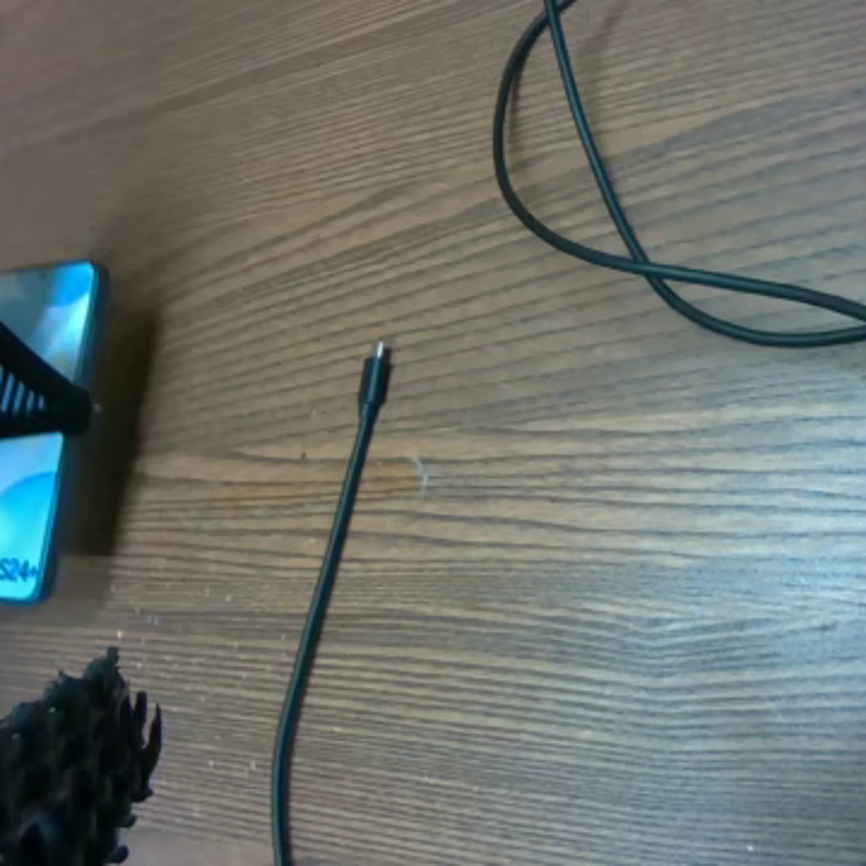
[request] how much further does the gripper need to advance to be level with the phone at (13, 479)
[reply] About 22.9 centimeters.
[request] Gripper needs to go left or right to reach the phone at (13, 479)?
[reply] Left.
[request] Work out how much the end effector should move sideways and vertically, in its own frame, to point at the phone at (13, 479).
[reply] Left: 23.7 centimeters, then down: 9.2 centimeters.
